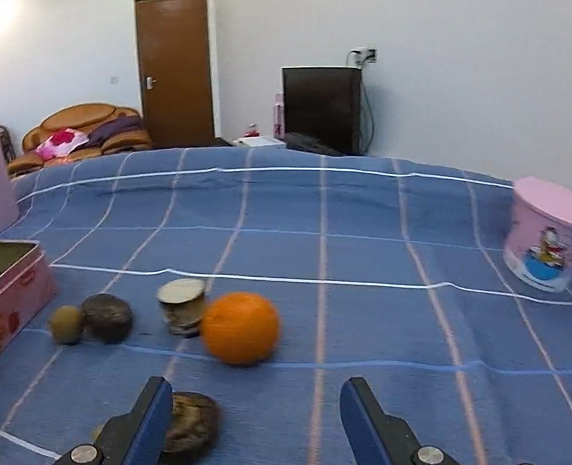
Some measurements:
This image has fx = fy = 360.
What's the camera depth reading for the point at (468, 385)? Tell me briefly. -> Maybe 17.6cm.
please estimate depth for the point at (126, 449)
Tell me briefly. -> 6.6cm or so.
Depth check: which is nearer the camera, the point at (302, 166) or the point at (53, 115)? Tell me briefly. -> The closer one is the point at (302, 166).
What's the range from the camera to the point at (350, 349)? Tell me briefly. -> 21.0cm, roughly.
Tell me which of the point at (249, 17) and the point at (491, 298) is more distant from the lens. Tell me briefly. -> The point at (249, 17) is the more distant one.
Please give distance of the point at (53, 115) from the point at (468, 385). Tell me briefly. -> They're about 418.7cm apart.
Judging from the image, how far is the point at (350, 349) from the point at (302, 166)? Tell me briefly. -> Around 24.7cm, point to point.
